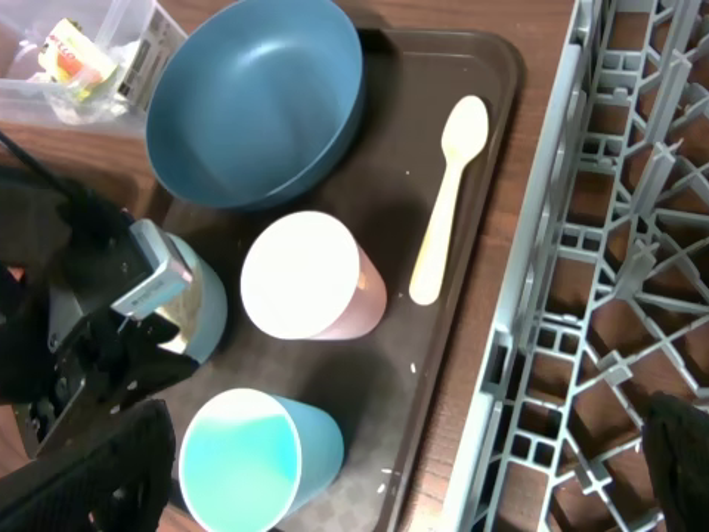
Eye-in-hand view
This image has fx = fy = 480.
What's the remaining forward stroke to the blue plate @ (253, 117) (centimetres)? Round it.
38 cm.
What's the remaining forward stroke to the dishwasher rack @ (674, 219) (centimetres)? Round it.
21 cm.
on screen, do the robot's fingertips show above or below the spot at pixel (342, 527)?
Above.
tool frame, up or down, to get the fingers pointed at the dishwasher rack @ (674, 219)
Down.
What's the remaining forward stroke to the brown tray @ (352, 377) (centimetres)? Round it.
21 cm.
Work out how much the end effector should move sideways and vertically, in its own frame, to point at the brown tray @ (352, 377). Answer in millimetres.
35 mm left, 145 mm down.
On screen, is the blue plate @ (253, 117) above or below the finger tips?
Above.
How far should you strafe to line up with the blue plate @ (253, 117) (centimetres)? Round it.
13 cm left.
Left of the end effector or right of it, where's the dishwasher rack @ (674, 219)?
Right.
